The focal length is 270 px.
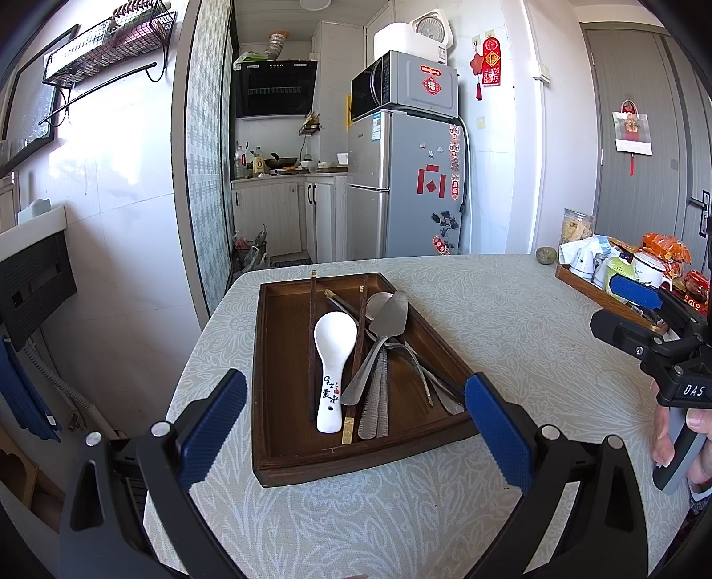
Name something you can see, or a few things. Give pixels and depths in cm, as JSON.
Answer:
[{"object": "desk", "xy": [512, 321], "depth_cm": 33.1}, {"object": "wooden tray", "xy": [276, 379], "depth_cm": 22.8}]

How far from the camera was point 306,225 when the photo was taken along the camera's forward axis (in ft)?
7.102

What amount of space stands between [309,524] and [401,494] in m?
0.062

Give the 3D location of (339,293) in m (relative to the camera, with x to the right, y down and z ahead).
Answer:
(-0.020, -0.002, 0.385)

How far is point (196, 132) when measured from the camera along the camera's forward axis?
0.821 metres

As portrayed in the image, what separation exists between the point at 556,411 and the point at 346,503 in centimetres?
20.0

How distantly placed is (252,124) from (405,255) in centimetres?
211.9

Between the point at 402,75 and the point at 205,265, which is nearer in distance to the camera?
the point at 402,75

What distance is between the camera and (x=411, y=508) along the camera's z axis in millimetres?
129

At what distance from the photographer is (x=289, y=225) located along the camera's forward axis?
2.163 m

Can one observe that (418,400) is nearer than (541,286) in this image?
Yes

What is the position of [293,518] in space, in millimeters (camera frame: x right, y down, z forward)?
(-36, 136, 122)

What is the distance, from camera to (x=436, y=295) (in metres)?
0.403

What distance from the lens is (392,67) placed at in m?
0.731

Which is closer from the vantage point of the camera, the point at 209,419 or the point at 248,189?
the point at 209,419

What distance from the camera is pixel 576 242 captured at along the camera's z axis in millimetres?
480

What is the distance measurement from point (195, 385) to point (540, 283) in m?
0.594

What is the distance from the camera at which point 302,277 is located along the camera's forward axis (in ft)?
1.535
